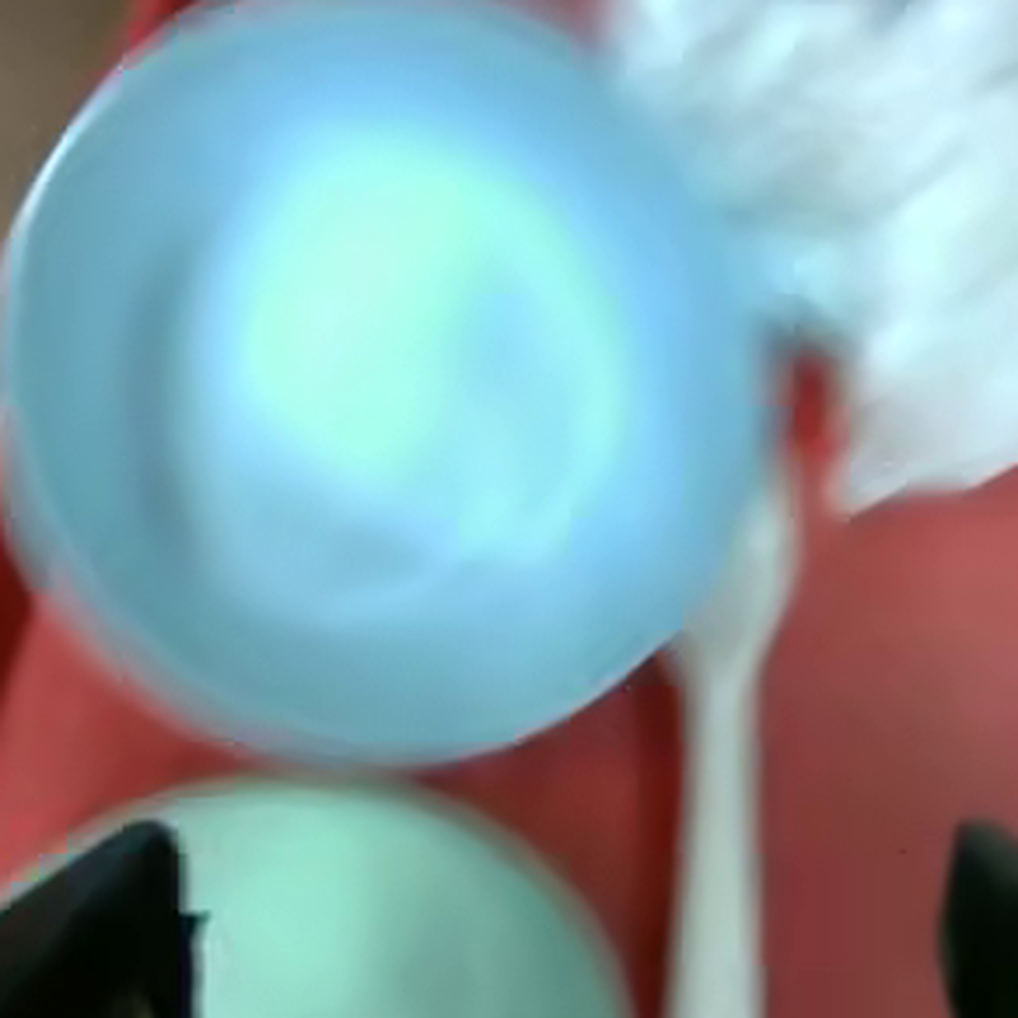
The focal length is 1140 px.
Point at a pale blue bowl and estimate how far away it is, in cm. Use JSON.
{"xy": [369, 355], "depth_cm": 21.8}
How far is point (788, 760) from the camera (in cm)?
25.6
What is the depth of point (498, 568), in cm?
22.6
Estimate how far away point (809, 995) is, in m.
0.262
